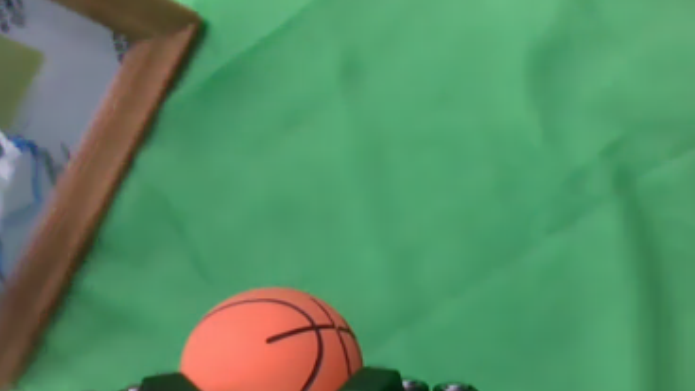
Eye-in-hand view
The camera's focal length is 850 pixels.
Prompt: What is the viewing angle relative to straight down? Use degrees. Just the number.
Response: 12

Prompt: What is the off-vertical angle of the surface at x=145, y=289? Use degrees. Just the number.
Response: 90

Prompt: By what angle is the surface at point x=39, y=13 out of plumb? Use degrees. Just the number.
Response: 29

